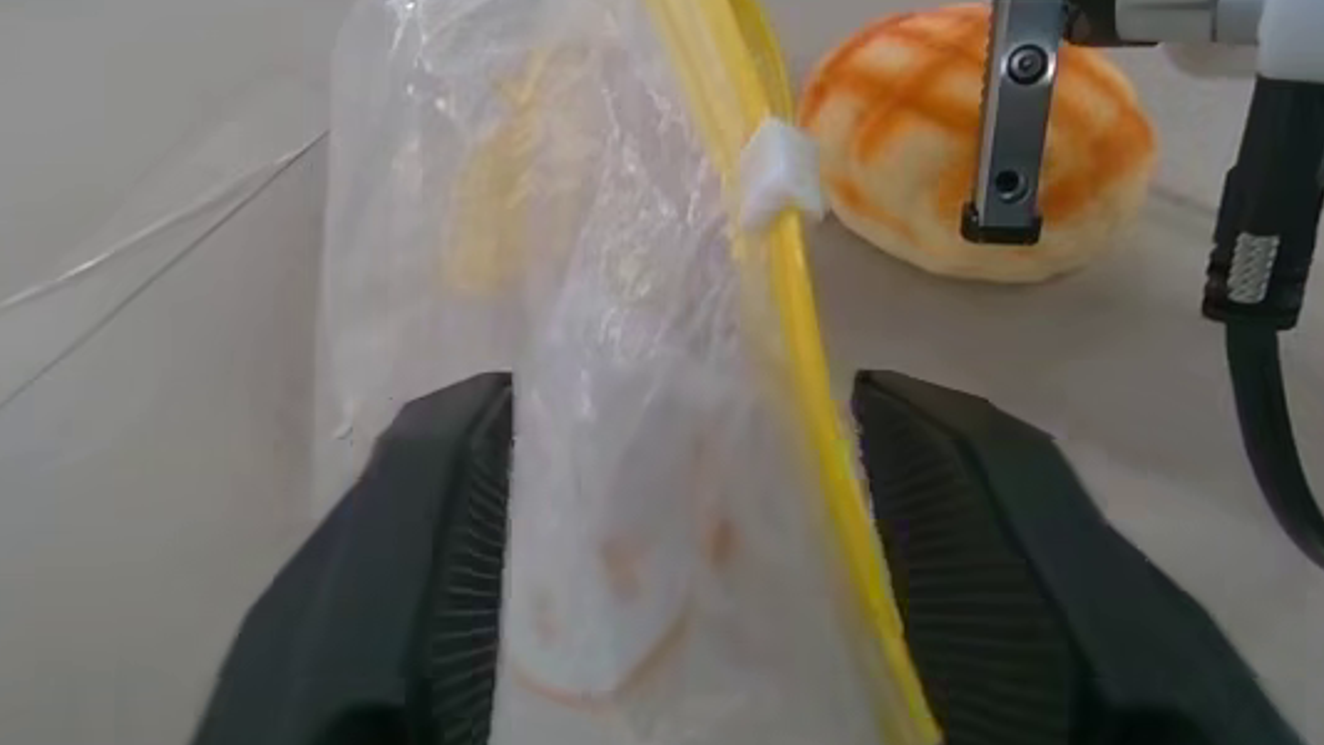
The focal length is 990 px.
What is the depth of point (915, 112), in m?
0.245
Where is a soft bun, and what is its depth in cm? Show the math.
Position in the image: (893, 132)
Opposite edges: (809, 81), (1137, 212)
Span in pixels = √((1137 − 809)² + (212 − 81)²) = 353 px
Physical span ≈ 8.9 cm
Depth = focal length × physical span / span in pixels = 990 × 8.9 / 353 = 25.0 cm
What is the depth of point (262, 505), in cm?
21.4
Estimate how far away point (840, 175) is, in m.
0.257
